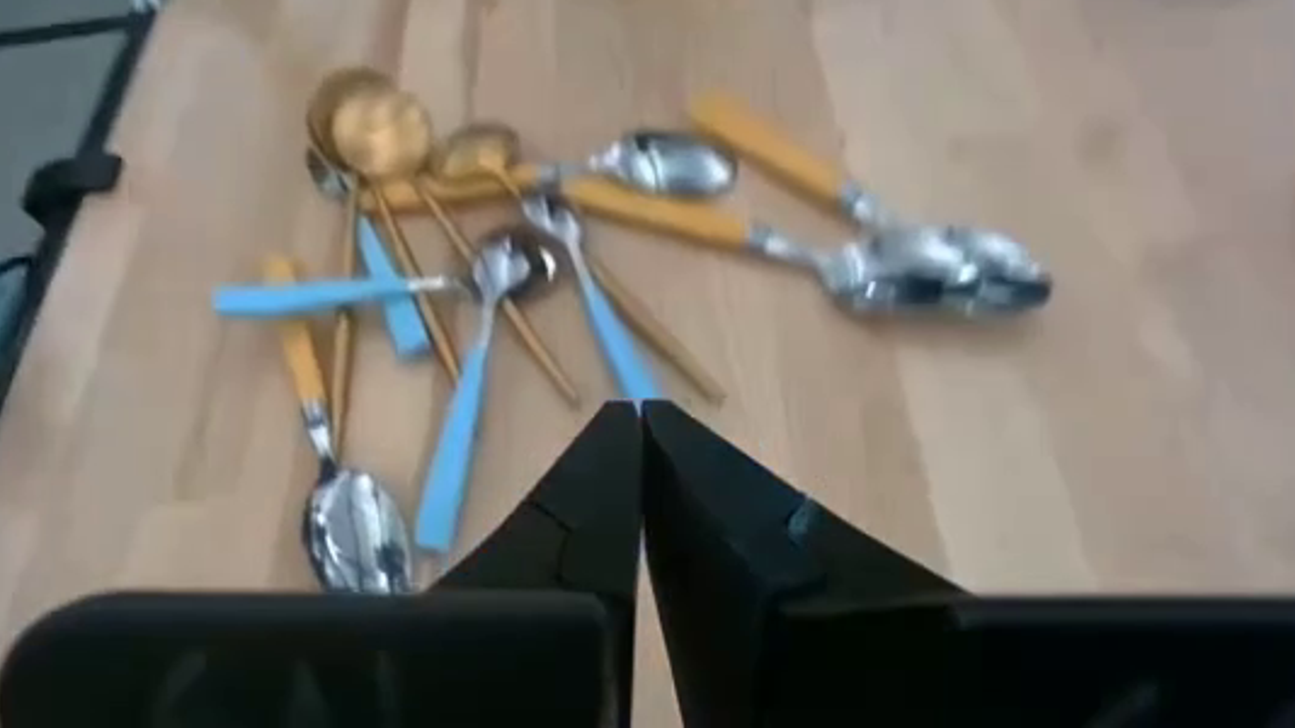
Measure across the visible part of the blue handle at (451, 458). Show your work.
Actual span ~ 9.0 cm
Endpoints: (429, 550), (480, 338)
Apparent span = sqrt((480 - 429)**2 + (550 - 338)**2) = 218 px
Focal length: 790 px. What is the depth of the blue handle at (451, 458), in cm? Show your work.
Distance from the camera = focal length * actual span / apparent span = 790 * 9.0 / 218 = 32.6 cm
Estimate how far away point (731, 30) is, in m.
0.435
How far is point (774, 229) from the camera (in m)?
0.362
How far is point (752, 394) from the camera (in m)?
0.321
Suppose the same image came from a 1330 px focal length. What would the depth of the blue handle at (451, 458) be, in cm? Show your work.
Distance from the camera = focal length * actual span / apparent span = 1330 * 9.0 / 218 = 54.9 cm
